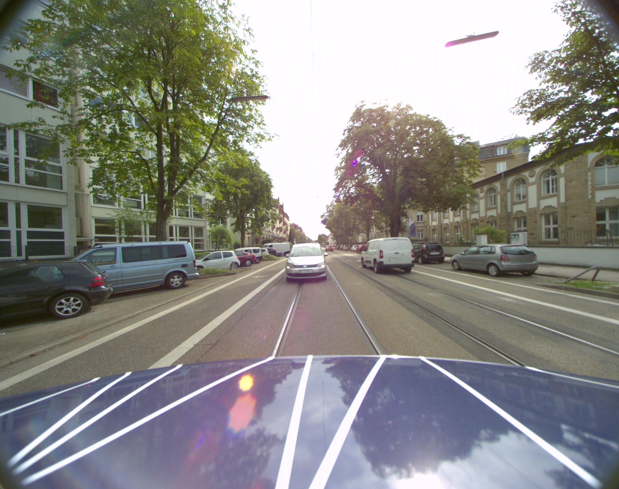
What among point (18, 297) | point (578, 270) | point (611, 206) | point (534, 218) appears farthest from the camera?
point (534, 218)

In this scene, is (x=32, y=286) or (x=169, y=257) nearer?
(x=32, y=286)

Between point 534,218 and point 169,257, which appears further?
point 534,218

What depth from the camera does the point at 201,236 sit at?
1049 inches

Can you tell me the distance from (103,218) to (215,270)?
11780mm

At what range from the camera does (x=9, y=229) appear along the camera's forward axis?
39.5ft

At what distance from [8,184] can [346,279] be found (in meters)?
17.2

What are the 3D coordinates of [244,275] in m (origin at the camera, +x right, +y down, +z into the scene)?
(-4.09, 1.77, 13.44)

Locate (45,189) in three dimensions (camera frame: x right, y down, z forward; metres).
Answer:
(-14.46, -3.11, 11.83)

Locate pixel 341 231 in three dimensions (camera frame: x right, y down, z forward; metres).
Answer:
(8.78, -4.53, 61.76)

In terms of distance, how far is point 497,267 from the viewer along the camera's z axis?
9429 millimetres

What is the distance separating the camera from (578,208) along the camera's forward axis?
1546 cm

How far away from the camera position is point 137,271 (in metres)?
7.97

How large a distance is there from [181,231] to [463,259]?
98.9ft

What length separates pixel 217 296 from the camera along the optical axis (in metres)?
7.78

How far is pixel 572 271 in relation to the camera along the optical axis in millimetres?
10157

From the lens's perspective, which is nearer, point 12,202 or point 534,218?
point 12,202

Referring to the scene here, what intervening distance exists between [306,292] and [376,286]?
275 centimetres

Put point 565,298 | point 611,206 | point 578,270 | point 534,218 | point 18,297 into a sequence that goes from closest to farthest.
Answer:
1. point 18,297
2. point 565,298
3. point 578,270
4. point 611,206
5. point 534,218

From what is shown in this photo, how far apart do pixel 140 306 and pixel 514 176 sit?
29076mm

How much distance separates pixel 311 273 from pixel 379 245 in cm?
418

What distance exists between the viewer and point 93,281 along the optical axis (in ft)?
18.8

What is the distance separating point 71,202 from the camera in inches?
493
